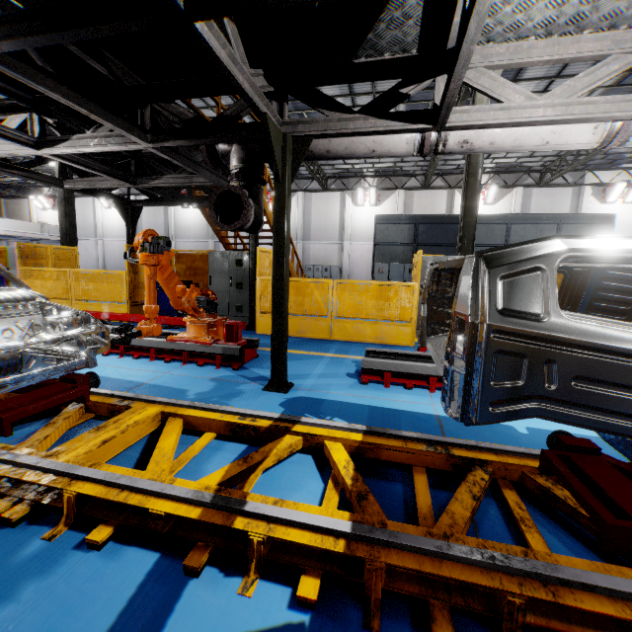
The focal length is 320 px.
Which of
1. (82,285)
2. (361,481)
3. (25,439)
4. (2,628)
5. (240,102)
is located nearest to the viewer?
(2,628)

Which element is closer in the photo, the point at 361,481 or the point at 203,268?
the point at 361,481

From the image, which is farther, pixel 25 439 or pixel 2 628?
pixel 25 439

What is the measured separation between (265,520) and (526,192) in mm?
27236

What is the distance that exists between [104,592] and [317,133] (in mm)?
4547

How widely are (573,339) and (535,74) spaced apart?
15.7 m

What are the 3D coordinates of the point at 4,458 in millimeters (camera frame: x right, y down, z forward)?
(-2251, 1031, 2283)

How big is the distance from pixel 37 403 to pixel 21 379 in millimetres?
280

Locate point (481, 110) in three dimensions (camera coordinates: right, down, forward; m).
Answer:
(1.87, -2.33, 3.57)

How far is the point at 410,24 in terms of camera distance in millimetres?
3215

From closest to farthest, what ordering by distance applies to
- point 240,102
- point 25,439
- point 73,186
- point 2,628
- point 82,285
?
1. point 2,628
2. point 25,439
3. point 240,102
4. point 73,186
5. point 82,285

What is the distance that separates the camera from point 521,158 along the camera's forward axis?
19.9 metres

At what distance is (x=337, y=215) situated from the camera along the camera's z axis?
998 inches

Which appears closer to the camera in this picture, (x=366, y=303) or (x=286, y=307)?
(x=286, y=307)

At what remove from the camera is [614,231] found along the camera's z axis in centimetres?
2138

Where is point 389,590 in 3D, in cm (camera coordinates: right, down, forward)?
(39, 147, 170)

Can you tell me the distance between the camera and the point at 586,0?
287cm

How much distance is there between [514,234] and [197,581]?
54.6ft

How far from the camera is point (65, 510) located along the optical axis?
2.03 metres

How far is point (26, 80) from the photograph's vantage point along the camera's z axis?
303cm

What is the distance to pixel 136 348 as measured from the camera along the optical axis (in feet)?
19.0

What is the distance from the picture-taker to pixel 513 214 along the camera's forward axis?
14.2 meters

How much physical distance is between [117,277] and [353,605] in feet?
32.6
